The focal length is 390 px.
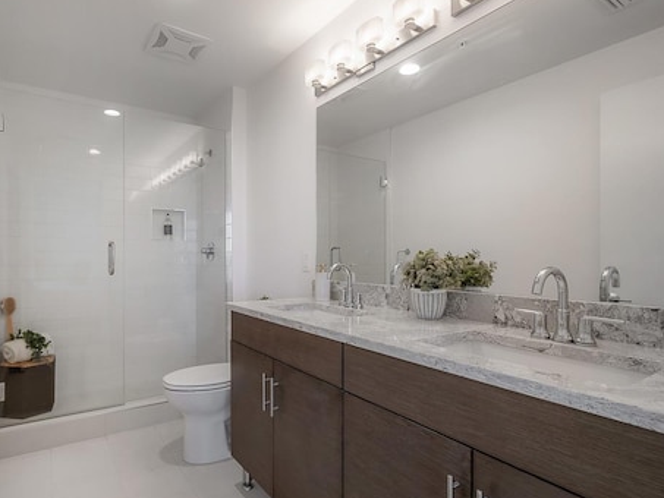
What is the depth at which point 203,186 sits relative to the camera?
3.18 metres

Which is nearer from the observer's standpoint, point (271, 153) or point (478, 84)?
point (478, 84)

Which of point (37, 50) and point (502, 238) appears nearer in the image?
point (502, 238)

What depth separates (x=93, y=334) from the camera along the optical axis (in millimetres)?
2690

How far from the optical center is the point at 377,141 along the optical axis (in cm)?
202

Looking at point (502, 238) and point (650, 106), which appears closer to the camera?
point (650, 106)

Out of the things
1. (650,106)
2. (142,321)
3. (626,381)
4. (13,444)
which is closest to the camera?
(626,381)

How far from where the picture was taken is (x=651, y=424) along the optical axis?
69cm

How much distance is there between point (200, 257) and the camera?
10.4 ft

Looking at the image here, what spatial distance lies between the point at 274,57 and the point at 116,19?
0.94m

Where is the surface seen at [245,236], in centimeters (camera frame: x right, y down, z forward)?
(-67, -9, 290)

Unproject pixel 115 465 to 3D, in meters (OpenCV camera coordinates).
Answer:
(-1.21, 1.21, 1.96)

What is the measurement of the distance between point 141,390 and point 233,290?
1047 millimetres

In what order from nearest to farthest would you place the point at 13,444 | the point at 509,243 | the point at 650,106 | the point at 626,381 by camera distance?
the point at 626,381, the point at 650,106, the point at 509,243, the point at 13,444

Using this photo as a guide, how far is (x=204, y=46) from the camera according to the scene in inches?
91.8

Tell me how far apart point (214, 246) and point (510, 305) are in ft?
7.26

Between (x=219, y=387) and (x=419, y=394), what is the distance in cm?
136

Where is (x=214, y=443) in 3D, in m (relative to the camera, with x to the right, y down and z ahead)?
(-0.67, 1.10, 2.08)

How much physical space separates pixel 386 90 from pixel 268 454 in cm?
177

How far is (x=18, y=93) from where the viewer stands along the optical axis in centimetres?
236

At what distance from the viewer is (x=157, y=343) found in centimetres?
295

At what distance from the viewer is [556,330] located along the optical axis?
132 cm

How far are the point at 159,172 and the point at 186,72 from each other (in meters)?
0.80
